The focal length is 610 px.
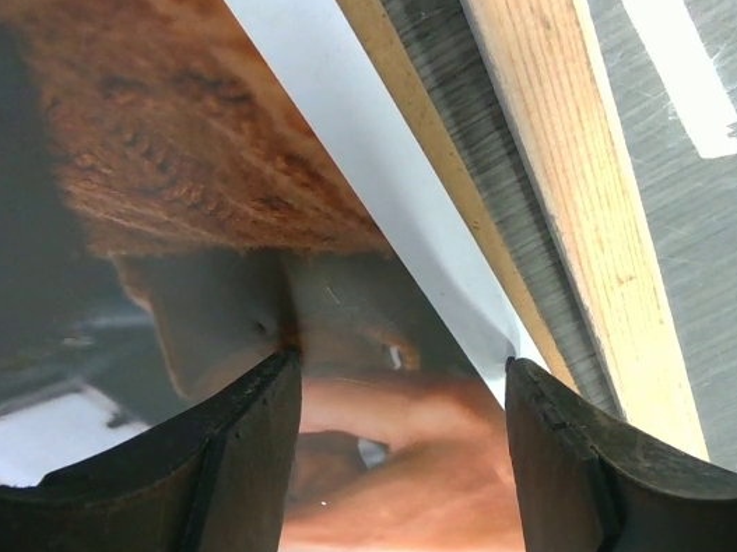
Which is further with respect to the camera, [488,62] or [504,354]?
[504,354]

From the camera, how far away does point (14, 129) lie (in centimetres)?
11.8

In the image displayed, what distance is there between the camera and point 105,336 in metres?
0.15

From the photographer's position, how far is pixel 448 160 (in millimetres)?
121

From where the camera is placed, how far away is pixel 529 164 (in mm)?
124

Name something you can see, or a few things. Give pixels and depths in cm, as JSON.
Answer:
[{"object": "frame rail", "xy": [574, 164], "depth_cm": 12.3}]

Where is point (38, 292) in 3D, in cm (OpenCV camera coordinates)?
(-7.3, 0.4, 13.9)

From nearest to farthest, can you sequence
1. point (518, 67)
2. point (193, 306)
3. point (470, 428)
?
point (518, 67), point (193, 306), point (470, 428)

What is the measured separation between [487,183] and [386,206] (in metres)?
0.02

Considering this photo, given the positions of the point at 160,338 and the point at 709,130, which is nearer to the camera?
the point at 709,130

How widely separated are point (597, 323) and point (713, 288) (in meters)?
0.03

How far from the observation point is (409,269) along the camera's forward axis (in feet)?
0.45

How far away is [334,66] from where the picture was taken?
11.0 cm

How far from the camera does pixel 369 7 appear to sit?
0.10 metres

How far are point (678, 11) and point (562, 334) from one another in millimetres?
78

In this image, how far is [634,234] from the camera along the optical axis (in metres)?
0.13

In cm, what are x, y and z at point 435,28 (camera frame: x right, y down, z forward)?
(1.3, -4.6, 11.3)

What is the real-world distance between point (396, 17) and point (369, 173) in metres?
0.03
